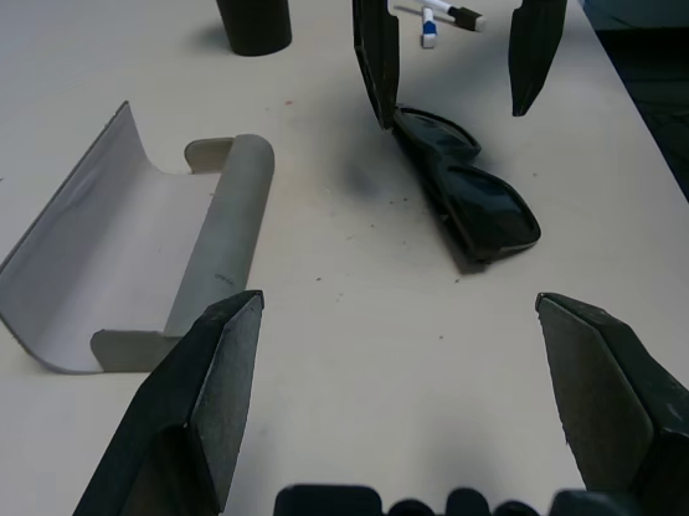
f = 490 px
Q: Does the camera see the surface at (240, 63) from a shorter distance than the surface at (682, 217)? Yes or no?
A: no
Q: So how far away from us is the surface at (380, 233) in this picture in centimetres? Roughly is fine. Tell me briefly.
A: Maybe 25 cm.
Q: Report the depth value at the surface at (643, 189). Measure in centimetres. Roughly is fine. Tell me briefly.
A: Looks like 25 cm.
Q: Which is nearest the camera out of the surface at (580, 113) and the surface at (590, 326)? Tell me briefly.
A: The surface at (590, 326) is nearer the lens.
